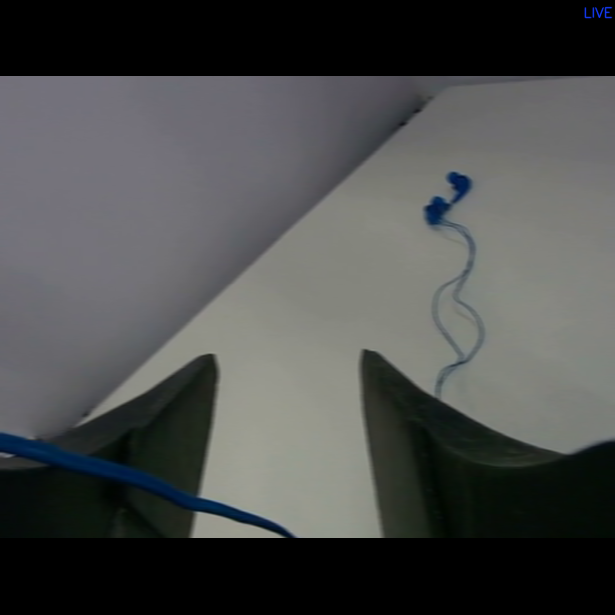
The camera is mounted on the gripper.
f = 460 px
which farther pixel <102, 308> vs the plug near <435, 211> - Pixel <102, 308>
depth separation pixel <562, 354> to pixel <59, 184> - 10 in
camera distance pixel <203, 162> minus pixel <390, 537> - 19 in
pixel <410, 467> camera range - 3 in
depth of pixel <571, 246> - 12 in
